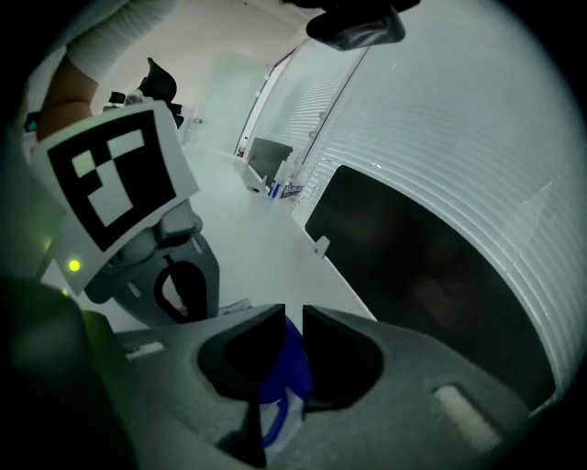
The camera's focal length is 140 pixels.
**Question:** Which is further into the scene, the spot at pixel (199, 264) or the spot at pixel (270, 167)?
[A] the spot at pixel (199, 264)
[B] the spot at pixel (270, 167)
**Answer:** B

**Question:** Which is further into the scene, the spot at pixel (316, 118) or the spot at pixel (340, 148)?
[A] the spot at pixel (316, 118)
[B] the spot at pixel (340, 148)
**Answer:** A

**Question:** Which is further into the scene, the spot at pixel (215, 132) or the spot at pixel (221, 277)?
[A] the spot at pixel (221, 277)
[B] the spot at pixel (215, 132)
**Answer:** B

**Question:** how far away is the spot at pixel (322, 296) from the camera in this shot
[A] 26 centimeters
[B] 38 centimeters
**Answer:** A

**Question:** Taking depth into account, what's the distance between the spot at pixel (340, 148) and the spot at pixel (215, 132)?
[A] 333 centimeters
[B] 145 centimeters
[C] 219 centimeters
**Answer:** C

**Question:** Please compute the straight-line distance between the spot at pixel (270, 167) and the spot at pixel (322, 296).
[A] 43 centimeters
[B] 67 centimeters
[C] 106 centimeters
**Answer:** B

